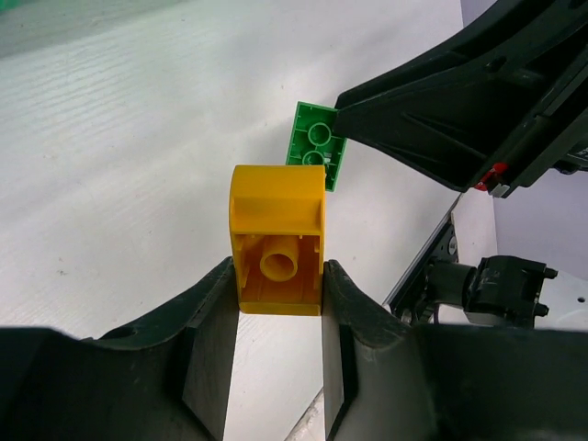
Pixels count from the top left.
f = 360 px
If the rule is 'grab the green brick at (315, 146) unless it is closer to the camera than the yellow studded plastic brick at (277, 206)', should the green brick at (315, 146) be grabbed?
A: yes
B: no
-> A
A rope from the camera is just long enough to reach the green brick at (315, 146). Would it reach the yellow studded plastic brick at (277, 206) too?
A: yes
B: no
-> A
